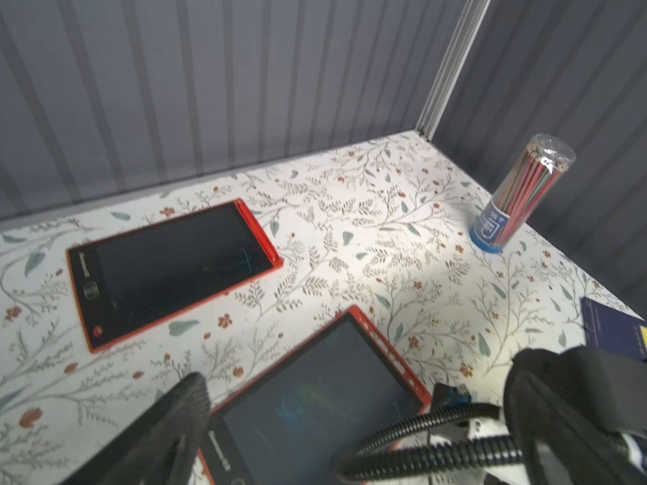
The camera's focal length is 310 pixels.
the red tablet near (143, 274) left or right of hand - left
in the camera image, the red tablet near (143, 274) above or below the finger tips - above
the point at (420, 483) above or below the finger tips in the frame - below
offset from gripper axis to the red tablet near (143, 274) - left: 266 mm and down: 154 mm
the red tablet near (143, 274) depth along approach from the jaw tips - 250 mm
